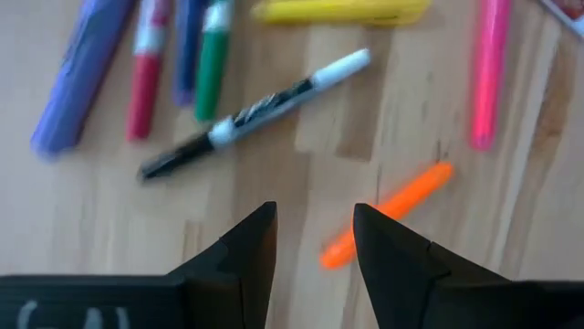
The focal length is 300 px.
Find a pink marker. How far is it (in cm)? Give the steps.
Pixel: (484, 106)
Edge pixels: (475, 73), (502, 75)
Span in pixels = √((502 - 475)² + (75 - 73)²) = 27 px
Physical span ≈ 1.5 cm
Distance = focal length · physical span / span in pixels = 300 · 1.5 / 27 = 16.7 cm
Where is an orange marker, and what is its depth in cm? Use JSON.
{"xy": [339, 254], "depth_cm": 16.6}
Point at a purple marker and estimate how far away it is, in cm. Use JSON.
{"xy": [94, 40], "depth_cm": 14.4}
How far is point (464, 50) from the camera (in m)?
0.158
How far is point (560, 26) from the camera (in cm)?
15.7
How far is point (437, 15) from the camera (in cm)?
15.6
